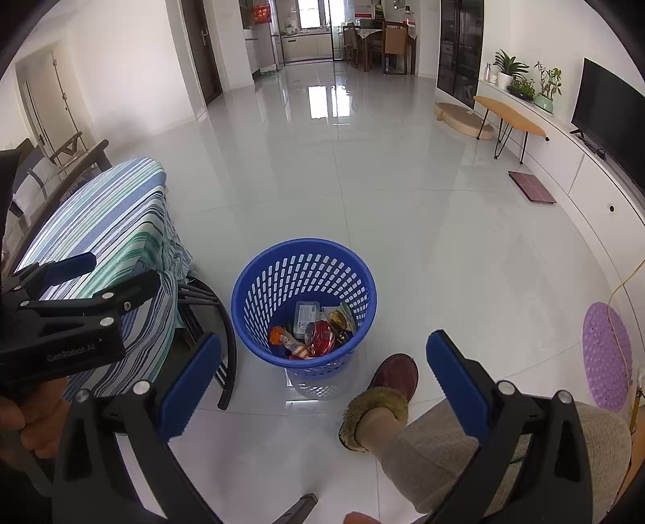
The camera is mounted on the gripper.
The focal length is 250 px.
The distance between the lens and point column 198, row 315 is 71.3 centimetres.
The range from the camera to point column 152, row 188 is 30.6 centimetres.
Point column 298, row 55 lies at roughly 379.6 centimetres from the camera.
